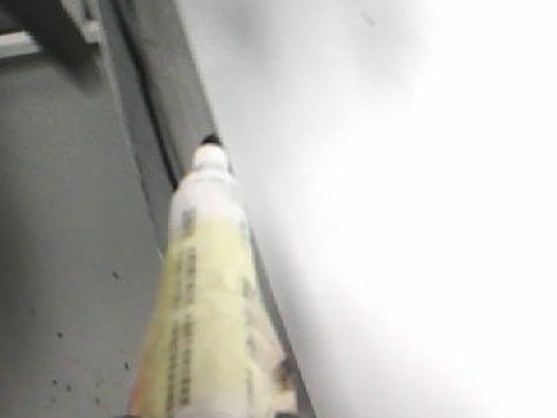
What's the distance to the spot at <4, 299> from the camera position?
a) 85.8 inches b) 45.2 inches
b
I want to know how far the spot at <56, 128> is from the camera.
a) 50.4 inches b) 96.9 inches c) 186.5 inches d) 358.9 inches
a
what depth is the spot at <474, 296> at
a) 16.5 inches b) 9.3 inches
b
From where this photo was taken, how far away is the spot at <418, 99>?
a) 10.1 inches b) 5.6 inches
a
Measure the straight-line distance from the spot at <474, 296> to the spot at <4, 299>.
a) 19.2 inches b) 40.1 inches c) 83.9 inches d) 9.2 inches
b
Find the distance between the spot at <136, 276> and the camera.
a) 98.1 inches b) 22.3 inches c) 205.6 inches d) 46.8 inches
d
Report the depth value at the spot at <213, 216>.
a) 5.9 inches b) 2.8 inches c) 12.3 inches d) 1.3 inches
a
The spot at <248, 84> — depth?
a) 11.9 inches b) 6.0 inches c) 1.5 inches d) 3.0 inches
a
